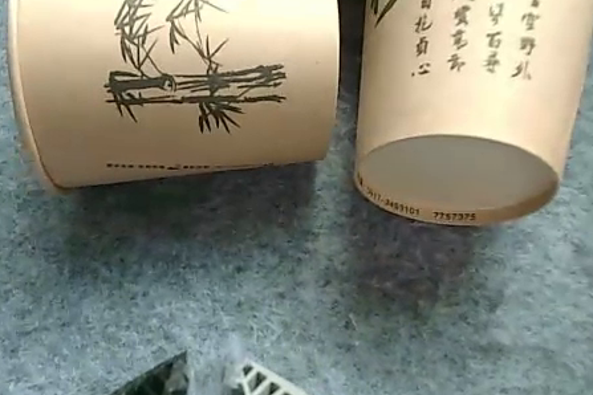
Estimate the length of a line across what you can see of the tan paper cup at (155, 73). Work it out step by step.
True size ≈ 8.7 cm
Endpoints: (11, 73), (337, 73)
Size in the image = 337 - 11 = 326 px
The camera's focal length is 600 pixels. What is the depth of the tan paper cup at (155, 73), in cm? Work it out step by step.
Distance = focal length × true size / size in the image = 600 × 8.7 / 326 = 16.0 cm
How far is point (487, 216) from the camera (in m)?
0.18
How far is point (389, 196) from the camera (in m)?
0.18
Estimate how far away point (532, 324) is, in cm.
17.5
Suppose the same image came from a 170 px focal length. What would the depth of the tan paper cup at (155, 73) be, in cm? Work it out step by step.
Distance = focal length × true size / size in the image = 170 × 8.7 / 326 = 4.5 cm
